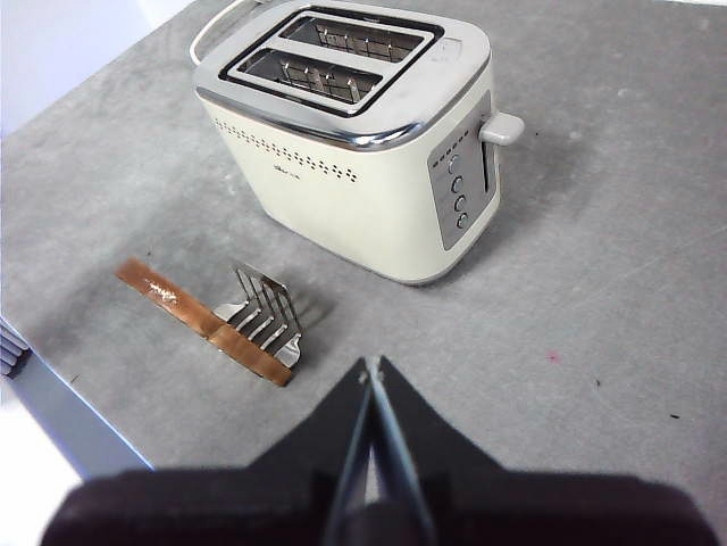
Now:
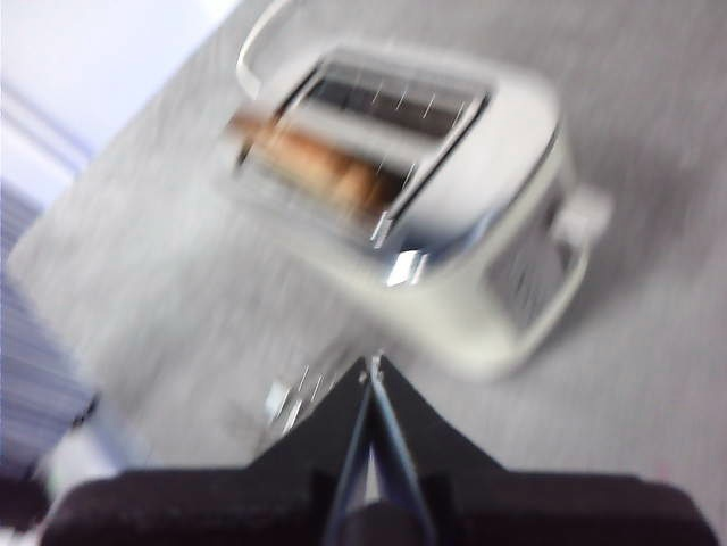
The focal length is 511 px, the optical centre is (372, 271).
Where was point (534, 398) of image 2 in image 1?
[455, 303]
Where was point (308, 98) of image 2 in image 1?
[284, 36]
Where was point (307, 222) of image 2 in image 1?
[286, 114]
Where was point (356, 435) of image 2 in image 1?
on the gripper
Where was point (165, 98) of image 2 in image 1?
[109, 75]
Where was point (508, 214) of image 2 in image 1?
[452, 108]
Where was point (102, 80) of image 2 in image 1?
[33, 64]
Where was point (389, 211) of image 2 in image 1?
[359, 103]
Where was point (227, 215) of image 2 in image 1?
[173, 172]
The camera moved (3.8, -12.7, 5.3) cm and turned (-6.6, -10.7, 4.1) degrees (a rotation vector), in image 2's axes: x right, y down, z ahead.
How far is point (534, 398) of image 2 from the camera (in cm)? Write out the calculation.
Match in image 1: (455, 303)
Lens distortion: small
Corrected for the turn = (455, 303) rotated by (6.6, 10.7, -4.1) degrees = (557, 234)
Parallax in y = 234 - 398 = -164 px
Pixels from centre = 234 - 271 = -37 px
Depth = (focal length × move down - pixels from centre × move ahead) / parallax = (511 × (-12.7) - (-37) × 5.3) / (-164) = (-6489.7 - (-196.1)) / (-164) = -6293.6 / (-164) = 38.4 cm
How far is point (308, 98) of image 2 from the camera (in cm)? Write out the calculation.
Match in image 1: (284, 36)
Lens distortion: small
Corrected for the turn = (284, 36) rotated by (6.6, 10.7, -4.1) degrees = (359, -31)
Parallax in y = -31 - 98 = -129 px
Pixels from centre = -31 - 271 = -302 px
Depth = (focal length × move down - pixels from centre × move ahead) / parallax = (511 × (-12.7) - (-302) × 5.3) / (-129) = (-6489.7 - (-1600.6)) / (-129) = -4889.1 / (-129) = 37.9 cm
